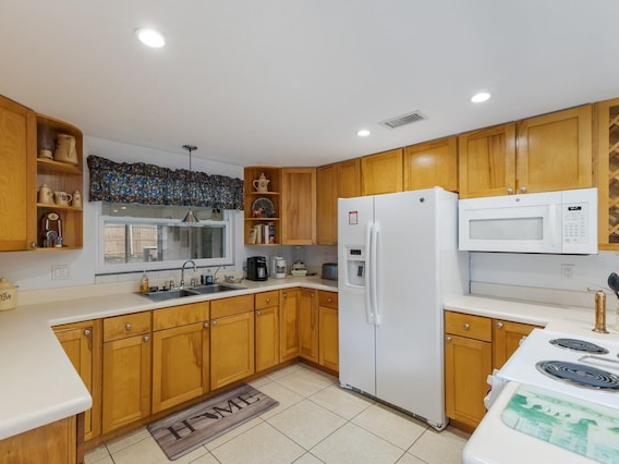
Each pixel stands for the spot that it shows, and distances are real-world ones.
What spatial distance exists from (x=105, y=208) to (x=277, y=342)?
201cm

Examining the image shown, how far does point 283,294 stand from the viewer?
3.14 m

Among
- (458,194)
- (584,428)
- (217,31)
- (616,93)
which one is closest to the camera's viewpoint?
(584,428)

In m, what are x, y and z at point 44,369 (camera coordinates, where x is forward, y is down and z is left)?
(1.13, 0.52, 1.01)

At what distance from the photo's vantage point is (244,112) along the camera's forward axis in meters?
2.06

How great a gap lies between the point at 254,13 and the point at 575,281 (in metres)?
2.65

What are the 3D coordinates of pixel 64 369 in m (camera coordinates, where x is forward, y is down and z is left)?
(1.13, 0.52, 0.93)

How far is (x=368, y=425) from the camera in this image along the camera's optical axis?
7.50ft

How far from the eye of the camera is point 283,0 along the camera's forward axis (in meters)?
1.09

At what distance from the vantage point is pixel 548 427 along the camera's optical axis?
84 cm

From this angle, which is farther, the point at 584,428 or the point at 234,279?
the point at 234,279

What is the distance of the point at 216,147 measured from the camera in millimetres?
2802

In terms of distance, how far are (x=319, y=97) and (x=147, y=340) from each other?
80.6 inches

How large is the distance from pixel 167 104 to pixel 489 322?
2.53m

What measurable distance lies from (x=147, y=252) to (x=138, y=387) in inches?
47.6

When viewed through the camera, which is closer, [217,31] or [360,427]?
[217,31]

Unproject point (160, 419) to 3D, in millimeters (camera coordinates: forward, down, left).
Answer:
(2298, 1429, 1135)

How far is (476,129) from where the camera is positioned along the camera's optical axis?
2.43 m

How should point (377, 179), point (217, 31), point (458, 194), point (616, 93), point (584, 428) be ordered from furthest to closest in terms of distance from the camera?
point (377, 179)
point (458, 194)
point (616, 93)
point (217, 31)
point (584, 428)

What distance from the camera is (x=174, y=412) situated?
7.85 ft

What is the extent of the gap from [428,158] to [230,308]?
2.18 metres

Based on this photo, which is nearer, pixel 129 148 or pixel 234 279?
pixel 129 148

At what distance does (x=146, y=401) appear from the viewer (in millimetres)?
2175
